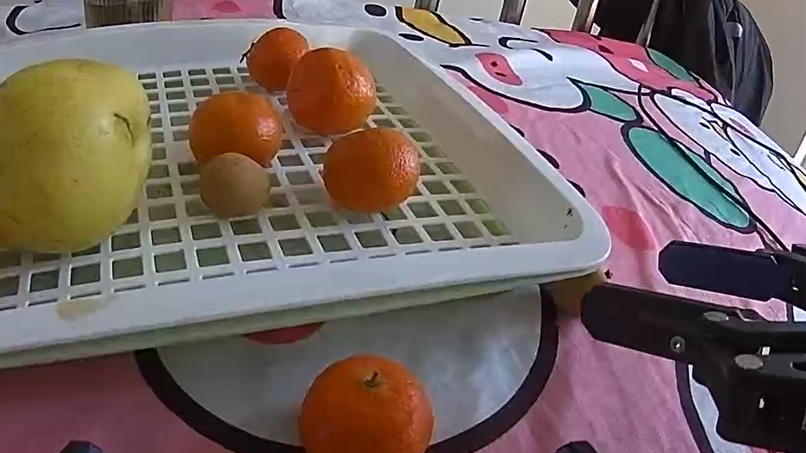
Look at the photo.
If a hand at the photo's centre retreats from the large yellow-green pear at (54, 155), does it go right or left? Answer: right
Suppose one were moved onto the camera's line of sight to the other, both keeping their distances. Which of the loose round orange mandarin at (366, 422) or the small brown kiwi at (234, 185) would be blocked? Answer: the small brown kiwi
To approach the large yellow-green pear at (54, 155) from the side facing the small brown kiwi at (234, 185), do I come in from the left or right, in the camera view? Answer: right
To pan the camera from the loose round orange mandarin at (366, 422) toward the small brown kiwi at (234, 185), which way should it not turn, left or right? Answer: right
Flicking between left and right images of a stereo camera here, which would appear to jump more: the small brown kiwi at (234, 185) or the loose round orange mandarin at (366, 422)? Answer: the loose round orange mandarin
